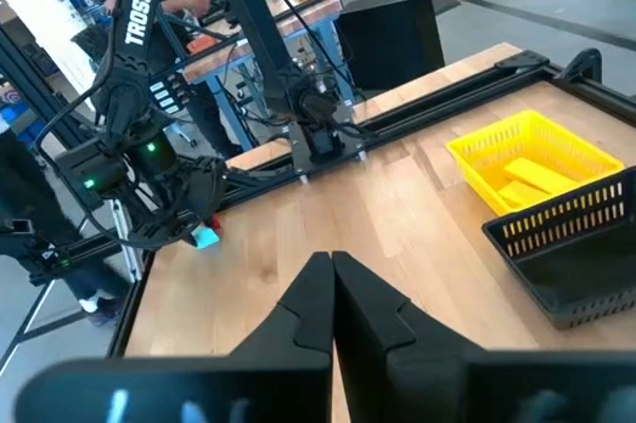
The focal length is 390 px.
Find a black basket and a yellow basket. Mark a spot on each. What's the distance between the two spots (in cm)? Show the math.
Black basket: pixel (591, 247), depth ≈ 37.6 cm
Yellow basket: pixel (525, 136), depth ≈ 49.1 cm
Offset in the image plane ≈ 12.6 cm
Depth offset = 49.1 - 37.6 = 11.5 cm
Straight-line distance = sqrt(offset in the image plane^2 + depth offset^2) = sqrt(12.6^2 + 11.5^2) = 17.1 cm
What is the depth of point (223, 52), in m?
1.807
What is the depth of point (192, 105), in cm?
203.0
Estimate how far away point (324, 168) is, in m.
0.660
